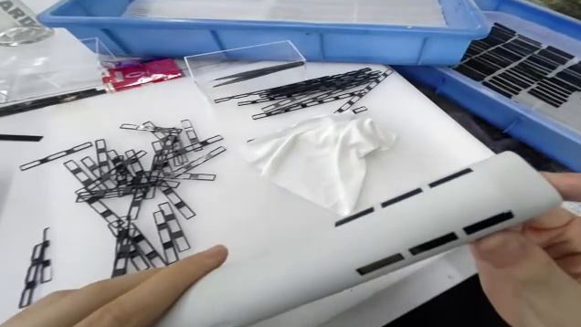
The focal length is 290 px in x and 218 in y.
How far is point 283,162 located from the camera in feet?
1.01

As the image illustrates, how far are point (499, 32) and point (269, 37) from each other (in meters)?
0.52

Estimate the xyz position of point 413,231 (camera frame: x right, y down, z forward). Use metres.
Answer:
(0.047, 0.034, 0.107)

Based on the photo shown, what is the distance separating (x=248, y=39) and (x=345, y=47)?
0.13m

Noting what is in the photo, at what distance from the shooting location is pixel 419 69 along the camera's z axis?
431 mm

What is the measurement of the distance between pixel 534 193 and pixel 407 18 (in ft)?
1.66

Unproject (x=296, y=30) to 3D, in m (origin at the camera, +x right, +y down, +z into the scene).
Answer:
(0.007, -0.224, 0.352)

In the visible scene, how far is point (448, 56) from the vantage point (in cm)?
33.6

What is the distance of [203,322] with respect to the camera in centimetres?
13.7

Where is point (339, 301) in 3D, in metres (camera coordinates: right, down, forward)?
(0.039, 0.138, 0.235)

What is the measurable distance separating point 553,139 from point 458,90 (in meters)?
0.16

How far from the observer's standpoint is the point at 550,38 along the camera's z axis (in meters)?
0.47

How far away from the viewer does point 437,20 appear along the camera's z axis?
41.6cm

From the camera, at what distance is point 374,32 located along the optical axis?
323 mm

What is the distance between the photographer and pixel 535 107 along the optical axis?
40.1cm

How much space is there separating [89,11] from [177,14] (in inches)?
4.33

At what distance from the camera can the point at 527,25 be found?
49.2cm

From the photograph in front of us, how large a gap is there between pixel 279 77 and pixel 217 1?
0.27 metres
